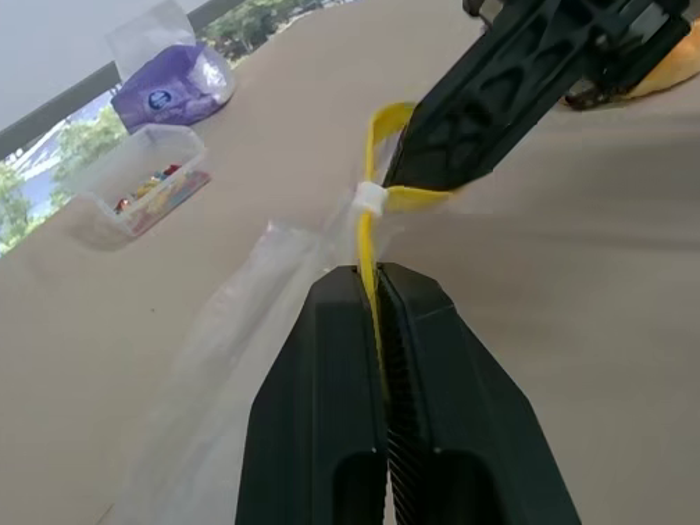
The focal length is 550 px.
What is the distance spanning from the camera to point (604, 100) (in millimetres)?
252

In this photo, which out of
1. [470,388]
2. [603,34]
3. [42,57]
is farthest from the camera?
[42,57]

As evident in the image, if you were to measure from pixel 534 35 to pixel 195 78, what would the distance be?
0.421m

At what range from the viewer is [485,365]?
6.9cm

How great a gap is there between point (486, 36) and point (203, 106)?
1.341 ft

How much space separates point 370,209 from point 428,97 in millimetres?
46

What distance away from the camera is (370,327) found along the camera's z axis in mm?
76

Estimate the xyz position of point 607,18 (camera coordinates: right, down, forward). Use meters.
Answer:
(0.063, -0.060, 0.134)

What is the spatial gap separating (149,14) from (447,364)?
50.7cm

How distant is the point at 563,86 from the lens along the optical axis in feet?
0.458

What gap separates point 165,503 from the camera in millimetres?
159

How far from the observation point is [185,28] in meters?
0.480

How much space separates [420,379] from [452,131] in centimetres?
8.7

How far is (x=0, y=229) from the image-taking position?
0.787m

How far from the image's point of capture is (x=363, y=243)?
0.319 ft

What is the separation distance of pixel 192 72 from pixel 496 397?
492 millimetres

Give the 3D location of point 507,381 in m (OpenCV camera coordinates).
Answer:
(0.019, 0.014, 0.068)

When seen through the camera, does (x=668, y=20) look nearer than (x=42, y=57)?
Yes

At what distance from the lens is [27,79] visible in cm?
68.4

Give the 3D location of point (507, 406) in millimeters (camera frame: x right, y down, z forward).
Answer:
(18, 17, 65)

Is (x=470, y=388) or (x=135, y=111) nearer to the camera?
(x=470, y=388)

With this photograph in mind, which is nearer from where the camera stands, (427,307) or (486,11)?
(427,307)

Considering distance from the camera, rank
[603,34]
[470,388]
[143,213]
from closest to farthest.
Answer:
[470,388] < [603,34] < [143,213]
